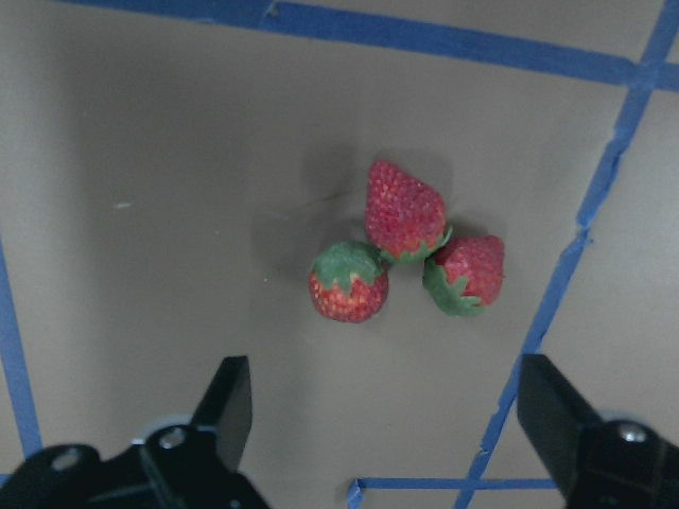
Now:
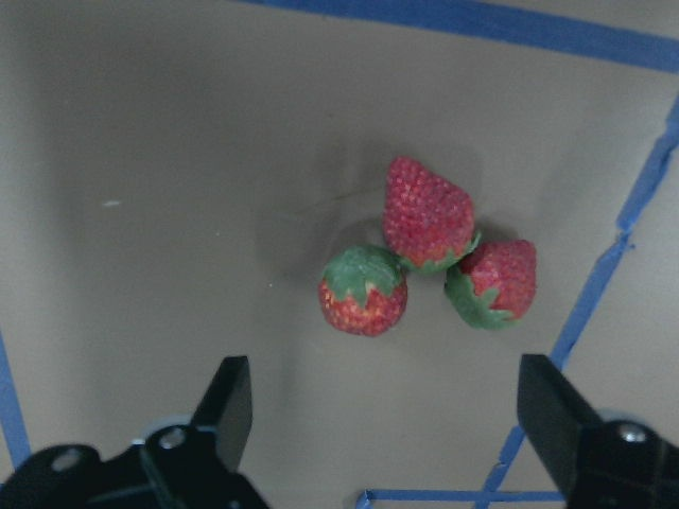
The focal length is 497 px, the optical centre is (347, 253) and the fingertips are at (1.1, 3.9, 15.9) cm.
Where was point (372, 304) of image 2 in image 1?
[356, 293]
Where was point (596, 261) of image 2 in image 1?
[560, 255]
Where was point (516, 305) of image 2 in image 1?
[484, 292]
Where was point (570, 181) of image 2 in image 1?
[532, 182]
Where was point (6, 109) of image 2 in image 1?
[32, 121]
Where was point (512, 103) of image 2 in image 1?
[478, 113]
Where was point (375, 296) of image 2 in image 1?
[358, 285]
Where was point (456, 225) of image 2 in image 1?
[429, 220]
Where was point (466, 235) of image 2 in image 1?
[438, 229]
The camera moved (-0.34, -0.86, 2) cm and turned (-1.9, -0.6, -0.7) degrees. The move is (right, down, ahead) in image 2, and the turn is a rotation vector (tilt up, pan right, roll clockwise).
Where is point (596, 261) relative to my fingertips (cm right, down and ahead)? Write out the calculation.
Same point in image 1: (560, 255)
Lens distortion: small
With the camera's turn undone = (560, 255) rotated by (1.9, 0.6, 0.7) degrees = (566, 241)
Shift in x = 566 - 596 = -30 px
Pixels from centre = 566 - 347 = 219 px
Depth = (focal length * move right - pixels from centre * move ahead) / shift = (497 * (-0.34) - 219 * 2) / (-30) = (-168.98 - 438) / (-30) = -606.98 / (-30) = 20.2 cm
Right of the camera = (x - centre x) * depth / focal length = (596 - 347) * 20.2 / 497 = 10.1 cm
Down from the camera = (y - centre y) * depth / focal length = (261 - 253) * 20.2 / 497 = 0.3 cm
Offset = (right, down, depth) - fingertips = (10.1, 0.3, 20.2) - (1.1, 3.9, 15.9) = (9.0, -3.6, 4.3) cm
Would closing now pinch that exact spot? no
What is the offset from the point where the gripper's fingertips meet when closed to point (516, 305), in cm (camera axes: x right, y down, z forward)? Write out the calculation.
Same point in image 1: (484, 292)
Lens distortion: small
With the camera's turn undone = (484, 292) rotated by (1.9, 0.6, 0.7) degrees = (489, 277)
Shift in y = 277 - 305 = -28 px
Pixels from centre = 277 - 253 = 24 px
Depth = (focal length * move down - pixels from centre * move ahead) / shift = (497 * (-0.86) - 24 * 2) / (-28) = (-427.42 - 48) / (-28) = -475.42 / (-28) = 17.0 cm
Right of the camera = (x - centre x) * depth / focal length = (516 - 347) * 17.0 / 497 = 5.8 cm
Down from the camera = (y - centre y) * depth / focal length = (305 - 253) * 17.0 / 497 = 1.8 cm
Offset = (right, down, depth) - fingertips = (5.8, 1.8, 17.0) - (1.1, 3.9, 15.9) = (4.7, -2.1, 1.1) cm
Would closing now pinch that exact spot? no
